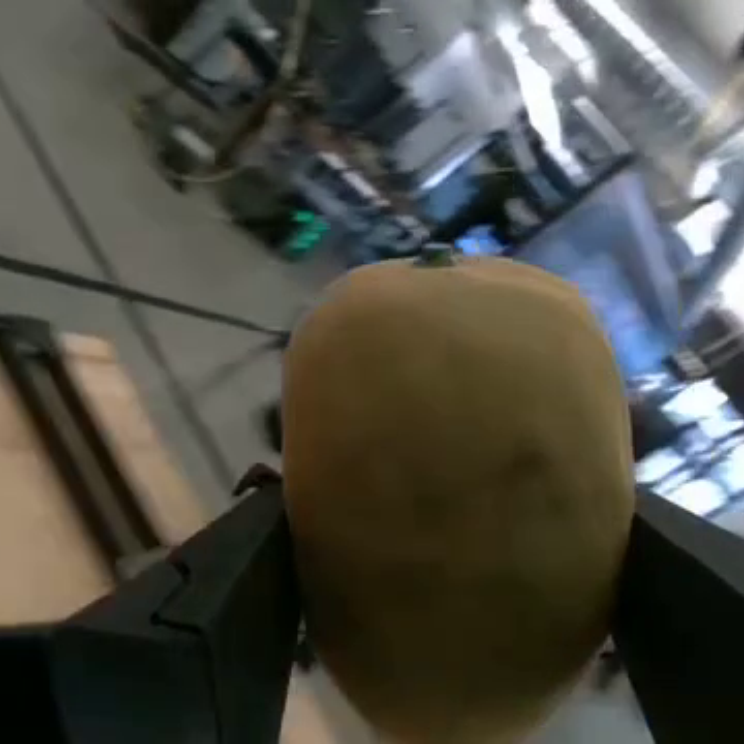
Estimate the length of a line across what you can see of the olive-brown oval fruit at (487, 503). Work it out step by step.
Actual size: about 4.5 cm
Endpoints: (288, 516), (633, 494)
Size in the image = sqrt((633 - 288)^2 + (516 - 494)^2) = 346 px
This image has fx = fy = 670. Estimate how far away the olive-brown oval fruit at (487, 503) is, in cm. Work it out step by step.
Distance = focal length * actual size / size in the image = 670 * 4.5 / 346 = 8.7 cm
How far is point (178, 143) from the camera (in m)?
4.500
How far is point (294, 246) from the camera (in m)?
5.047
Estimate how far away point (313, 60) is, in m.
4.667
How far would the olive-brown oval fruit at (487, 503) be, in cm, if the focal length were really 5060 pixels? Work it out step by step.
Distance = focal length * actual size / size in the image = 5060 * 4.5 / 346 = 65.8 cm
